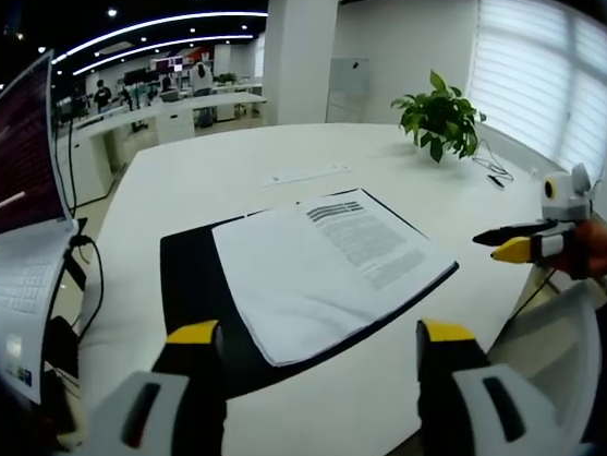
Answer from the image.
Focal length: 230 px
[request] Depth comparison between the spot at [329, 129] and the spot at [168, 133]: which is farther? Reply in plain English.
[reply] It's the spot at [168, 133].
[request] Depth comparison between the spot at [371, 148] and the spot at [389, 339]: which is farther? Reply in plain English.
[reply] It's the spot at [371, 148].
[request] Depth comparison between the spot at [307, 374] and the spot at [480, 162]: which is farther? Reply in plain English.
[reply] It's the spot at [480, 162].
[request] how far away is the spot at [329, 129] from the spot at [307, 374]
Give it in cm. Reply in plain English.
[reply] About 111.3cm apart.
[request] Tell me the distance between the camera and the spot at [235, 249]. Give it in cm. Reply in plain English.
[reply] Close to 38.6cm.
